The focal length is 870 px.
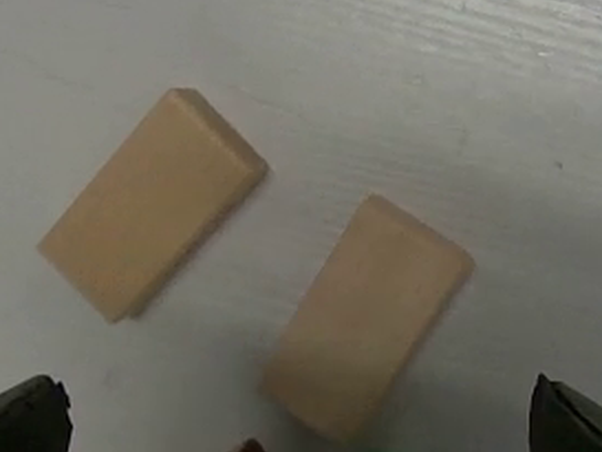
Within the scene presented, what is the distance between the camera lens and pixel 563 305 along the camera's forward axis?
0.709 feet

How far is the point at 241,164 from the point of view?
0.218 metres

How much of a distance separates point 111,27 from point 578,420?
0.549ft

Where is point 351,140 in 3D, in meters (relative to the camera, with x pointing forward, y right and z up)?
(0.224, 0.013, 0.022)

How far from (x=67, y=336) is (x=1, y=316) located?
22 mm

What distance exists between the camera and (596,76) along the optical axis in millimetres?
207

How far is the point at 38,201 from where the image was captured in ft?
0.818

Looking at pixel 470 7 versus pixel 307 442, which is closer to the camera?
pixel 470 7

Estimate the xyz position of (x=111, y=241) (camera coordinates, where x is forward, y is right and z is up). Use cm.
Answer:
(23.0, -5.0, -0.4)

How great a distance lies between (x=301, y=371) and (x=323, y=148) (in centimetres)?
5.8

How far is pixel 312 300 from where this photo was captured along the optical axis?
0.222 metres

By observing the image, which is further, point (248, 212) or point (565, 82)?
point (248, 212)

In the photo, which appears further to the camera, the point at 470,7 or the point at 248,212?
the point at 248,212

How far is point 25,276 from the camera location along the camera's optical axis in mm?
254

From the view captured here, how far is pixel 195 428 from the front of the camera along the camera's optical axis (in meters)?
0.248

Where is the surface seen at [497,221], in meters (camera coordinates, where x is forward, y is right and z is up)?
(0.218, 0.050, 0.001)

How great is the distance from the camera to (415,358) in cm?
22.8

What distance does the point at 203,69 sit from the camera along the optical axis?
0.231m

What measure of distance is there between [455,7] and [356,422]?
0.348 ft

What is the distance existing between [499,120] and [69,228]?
0.115 meters
